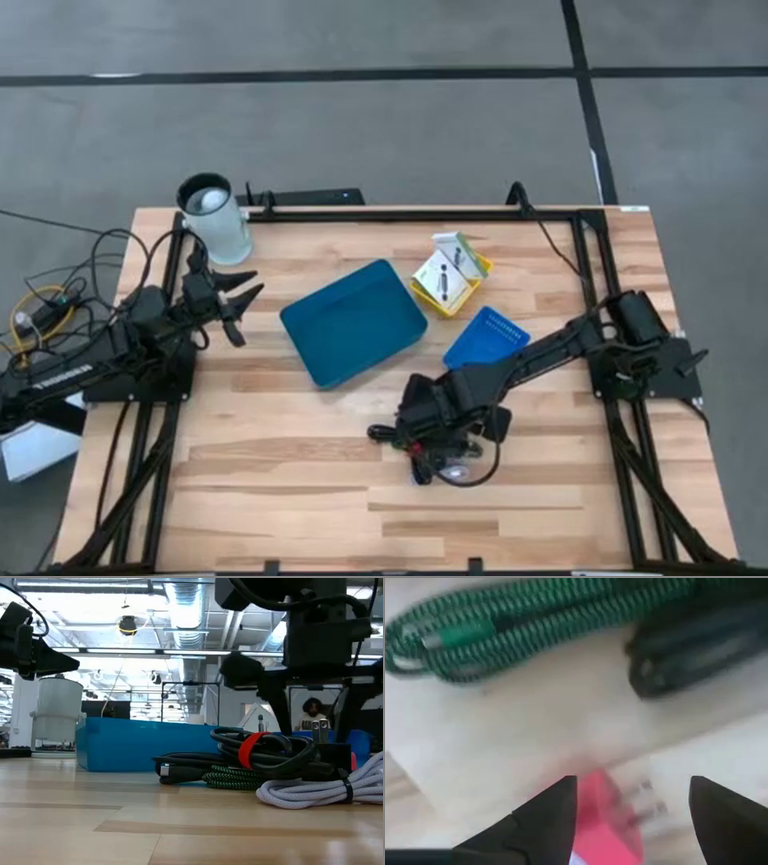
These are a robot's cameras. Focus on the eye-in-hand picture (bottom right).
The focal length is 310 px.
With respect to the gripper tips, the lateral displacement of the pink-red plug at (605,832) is 10 millimeters left.
